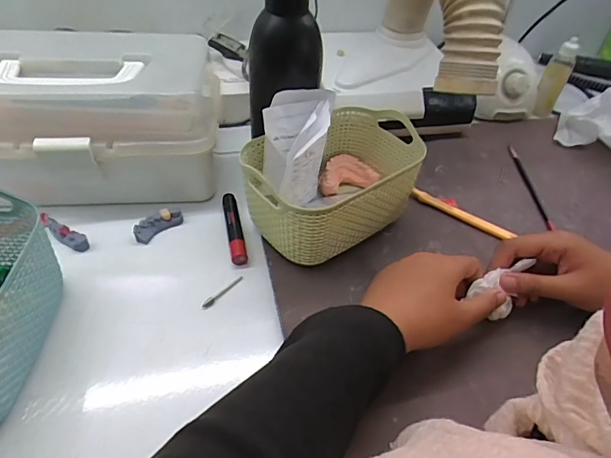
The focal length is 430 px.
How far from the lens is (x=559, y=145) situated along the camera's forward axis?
1.855ft

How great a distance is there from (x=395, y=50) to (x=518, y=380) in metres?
0.44

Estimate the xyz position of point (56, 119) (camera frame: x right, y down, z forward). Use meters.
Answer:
(-0.226, -0.099, 0.385)

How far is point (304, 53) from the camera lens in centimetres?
40.4

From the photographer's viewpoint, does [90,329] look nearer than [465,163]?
Yes

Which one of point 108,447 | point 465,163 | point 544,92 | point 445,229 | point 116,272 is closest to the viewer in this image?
point 108,447

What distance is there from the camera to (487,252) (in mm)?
426

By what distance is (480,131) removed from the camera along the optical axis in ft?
1.90

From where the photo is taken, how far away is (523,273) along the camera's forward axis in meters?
0.36

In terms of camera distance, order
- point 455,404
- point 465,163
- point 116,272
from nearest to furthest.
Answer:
point 455,404
point 116,272
point 465,163

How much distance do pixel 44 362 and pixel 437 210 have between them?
391 mm

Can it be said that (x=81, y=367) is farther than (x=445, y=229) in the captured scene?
No

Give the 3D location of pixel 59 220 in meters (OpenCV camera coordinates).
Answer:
(-0.245, -0.009, 0.425)

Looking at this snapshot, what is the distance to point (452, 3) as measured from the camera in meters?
0.42

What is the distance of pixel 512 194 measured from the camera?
0.49 m

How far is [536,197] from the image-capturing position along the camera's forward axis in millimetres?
490

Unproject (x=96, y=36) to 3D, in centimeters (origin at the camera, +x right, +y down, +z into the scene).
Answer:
(-22.5, -20.7, 45.6)

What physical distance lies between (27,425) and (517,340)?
1.232ft

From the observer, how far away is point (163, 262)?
398 mm

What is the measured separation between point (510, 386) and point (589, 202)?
0.860 ft

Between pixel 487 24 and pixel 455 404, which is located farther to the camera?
pixel 487 24

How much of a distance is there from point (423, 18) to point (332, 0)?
0.717 ft

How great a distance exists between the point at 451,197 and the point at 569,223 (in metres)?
0.12
